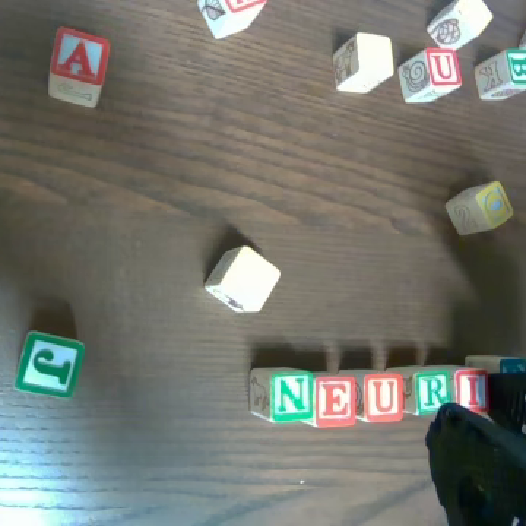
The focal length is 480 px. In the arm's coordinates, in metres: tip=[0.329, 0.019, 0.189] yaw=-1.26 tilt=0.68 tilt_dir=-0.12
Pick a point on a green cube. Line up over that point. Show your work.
Green cube: at (51, 357)
Going straight down, the gripper lands at: (81, 366)
Offset right in the image ≈ -0.019 m
Offset up in the image ≈ 0.007 m
Image right, in the arm's axes = (cos(yaw), sin(yaw)) = (cos(-1.26), sin(-1.26)) = (0.306, -0.952)
Image up, in the arm's axes = (-sin(yaw), cos(yaw)) = (0.952, 0.306)
Move = offset right · image right + offset up · image up = -0.019 · (0.306, -0.952) + 0.007 · (0.952, 0.306) = (0.001, 0.020) m
New position = tip + move = (0.329, 0.019) + (0.001, 0.020) = (0.330, 0.039) m
Distance to move = √(0.001² + 0.020²) = 0.02002 m
Lined up to begin with (within 0.02 m)? 0.02002 ≥ 0.02, so no
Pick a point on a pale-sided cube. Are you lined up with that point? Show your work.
Pale-sided cube: at (363, 59)
Going straight down, the gripper lands at: (81, 366)
Offset right in the image ≈ 0.180 m
Offset up in the image ≈ 0.213 m
Image right, in the arm's axes = (cos(yaw), sin(yaw)) = (cos(-1.26), sin(-1.26)) = (0.306, -0.952)
Image up, in the arm's axes = (-sin(yaw), cos(yaw)) = (0.952, 0.306)
Move = offset right · image right + offset up · image up = 0.180 · (0.306, -0.952) + 0.213 · (0.952, 0.306) = (0.258, -0.106) m
New position = tip + move = (0.329, 0.019) + (0.258, -0.106) = (0.587, -0.087) m
Distance to move = √(0.258² + (-0.106)²) = 0.279 m
Lined up (within 0.02 m)? 0.279 ≥ 0.02, so no
